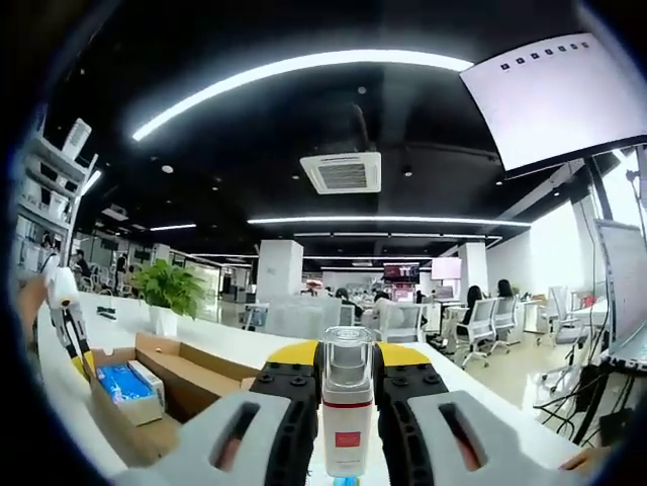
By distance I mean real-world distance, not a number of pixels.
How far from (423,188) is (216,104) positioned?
3.151 m

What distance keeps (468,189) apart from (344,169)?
87.26 inches

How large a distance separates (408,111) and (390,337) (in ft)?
8.205

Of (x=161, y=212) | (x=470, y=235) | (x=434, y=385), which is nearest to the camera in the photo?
(x=434, y=385)

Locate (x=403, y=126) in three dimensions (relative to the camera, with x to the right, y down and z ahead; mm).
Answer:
(700, -1351, 2036)

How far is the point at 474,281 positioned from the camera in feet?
16.028

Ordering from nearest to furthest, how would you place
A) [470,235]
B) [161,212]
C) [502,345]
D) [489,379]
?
[489,379] → [502,345] → [161,212] → [470,235]

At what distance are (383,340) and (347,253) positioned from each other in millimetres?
3225

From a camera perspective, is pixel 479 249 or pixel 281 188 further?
pixel 479 249

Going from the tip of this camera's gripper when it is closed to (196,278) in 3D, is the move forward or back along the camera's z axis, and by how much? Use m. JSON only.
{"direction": "forward", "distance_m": 0.653}

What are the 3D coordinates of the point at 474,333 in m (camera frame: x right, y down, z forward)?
(1.723, 1.117, 2.200)

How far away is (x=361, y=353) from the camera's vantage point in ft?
0.326

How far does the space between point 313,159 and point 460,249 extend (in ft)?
16.038

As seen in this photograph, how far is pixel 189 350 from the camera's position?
0.385m

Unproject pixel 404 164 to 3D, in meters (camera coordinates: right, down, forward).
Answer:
(0.870, -1.126, 2.673)

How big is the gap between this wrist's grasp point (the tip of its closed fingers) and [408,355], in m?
0.046

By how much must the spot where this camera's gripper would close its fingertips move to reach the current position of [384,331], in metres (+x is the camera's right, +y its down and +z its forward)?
(0.501, 0.939, 2.214)

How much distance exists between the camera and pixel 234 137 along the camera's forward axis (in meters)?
2.103

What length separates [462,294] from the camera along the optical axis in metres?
4.980

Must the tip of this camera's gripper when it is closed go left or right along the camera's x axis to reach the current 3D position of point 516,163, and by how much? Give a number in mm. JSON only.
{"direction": "right", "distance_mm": 402}

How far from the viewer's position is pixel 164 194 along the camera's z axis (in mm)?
3049

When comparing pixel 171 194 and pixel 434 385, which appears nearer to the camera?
pixel 434 385

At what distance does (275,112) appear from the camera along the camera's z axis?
1.850 m

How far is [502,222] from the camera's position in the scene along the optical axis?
12.756ft

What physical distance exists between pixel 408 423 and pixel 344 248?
5.359 m

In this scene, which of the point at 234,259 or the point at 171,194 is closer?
the point at 171,194

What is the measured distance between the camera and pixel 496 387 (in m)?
1.453
